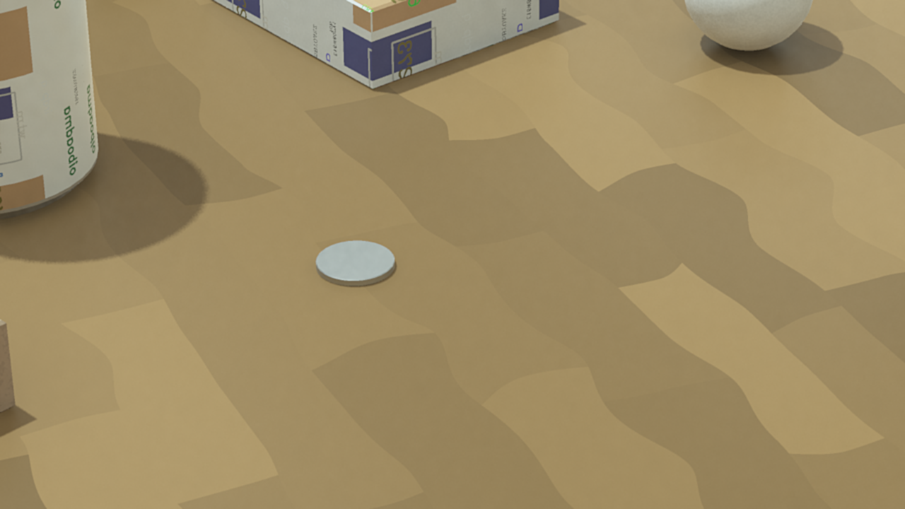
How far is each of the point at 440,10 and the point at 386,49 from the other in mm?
22

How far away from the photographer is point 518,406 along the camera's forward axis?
2.154 ft

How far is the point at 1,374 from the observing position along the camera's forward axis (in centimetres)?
65.1

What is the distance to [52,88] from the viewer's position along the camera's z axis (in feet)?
2.38

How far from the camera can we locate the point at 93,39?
836mm

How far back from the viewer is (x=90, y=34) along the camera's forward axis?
839 millimetres

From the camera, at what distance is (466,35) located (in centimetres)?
82.0

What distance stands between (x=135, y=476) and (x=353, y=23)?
0.21 metres

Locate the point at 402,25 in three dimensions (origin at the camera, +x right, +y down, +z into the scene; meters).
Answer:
(-0.015, -0.068, 0.801)

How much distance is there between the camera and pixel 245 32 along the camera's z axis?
2.753 ft

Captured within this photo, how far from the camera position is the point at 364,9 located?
0.79 metres

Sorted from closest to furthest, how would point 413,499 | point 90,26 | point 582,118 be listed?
point 413,499
point 582,118
point 90,26

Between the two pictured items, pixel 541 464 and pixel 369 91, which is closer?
pixel 541 464

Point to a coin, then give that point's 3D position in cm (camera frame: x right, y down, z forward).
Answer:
(355, 263), at (-2.5, 0.2, 71.2)

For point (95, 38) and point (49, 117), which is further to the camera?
point (95, 38)

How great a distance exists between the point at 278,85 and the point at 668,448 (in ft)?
0.72

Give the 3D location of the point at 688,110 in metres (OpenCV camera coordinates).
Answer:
(0.069, -0.042, 0.791)

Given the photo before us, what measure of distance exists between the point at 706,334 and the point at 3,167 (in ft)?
0.64
